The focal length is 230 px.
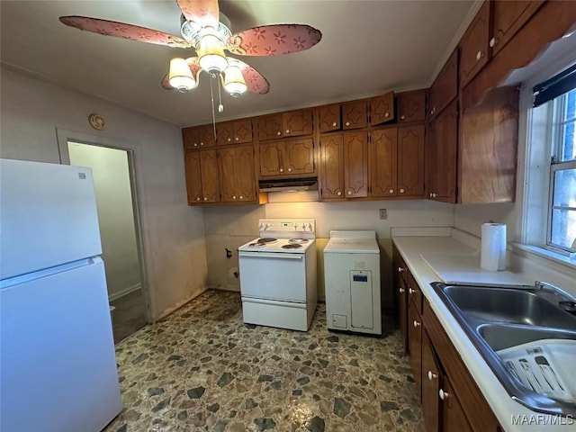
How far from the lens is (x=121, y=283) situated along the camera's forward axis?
3.66 meters

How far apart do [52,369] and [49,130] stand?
1783mm

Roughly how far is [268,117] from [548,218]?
101 inches

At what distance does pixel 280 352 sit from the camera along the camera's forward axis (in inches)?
87.4

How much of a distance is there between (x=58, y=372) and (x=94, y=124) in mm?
2041

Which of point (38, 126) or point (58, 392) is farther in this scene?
point (38, 126)

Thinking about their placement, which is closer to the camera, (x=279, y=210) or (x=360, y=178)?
(x=360, y=178)

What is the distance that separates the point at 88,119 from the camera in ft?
7.15

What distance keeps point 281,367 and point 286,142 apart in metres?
2.32

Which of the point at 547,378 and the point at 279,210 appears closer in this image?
the point at 547,378

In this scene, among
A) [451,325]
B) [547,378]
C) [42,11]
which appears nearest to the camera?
[547,378]

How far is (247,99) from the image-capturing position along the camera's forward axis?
248 centimetres

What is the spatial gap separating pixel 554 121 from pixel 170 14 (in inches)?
87.0

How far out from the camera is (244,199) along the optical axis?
305cm

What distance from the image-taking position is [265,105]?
2691 millimetres

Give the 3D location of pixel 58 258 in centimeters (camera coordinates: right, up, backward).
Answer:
(-130, -24, -133)

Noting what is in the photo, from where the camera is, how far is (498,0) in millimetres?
1040

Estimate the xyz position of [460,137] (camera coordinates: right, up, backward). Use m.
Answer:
(1.10, 0.50, -1.49)

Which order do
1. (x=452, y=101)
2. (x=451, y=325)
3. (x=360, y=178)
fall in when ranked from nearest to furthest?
(x=451, y=325), (x=452, y=101), (x=360, y=178)

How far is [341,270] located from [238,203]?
1.58m

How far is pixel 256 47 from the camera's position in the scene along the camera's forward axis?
3.97 feet

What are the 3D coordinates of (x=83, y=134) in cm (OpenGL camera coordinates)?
(-187, 75, -214)

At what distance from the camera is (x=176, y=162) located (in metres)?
3.19
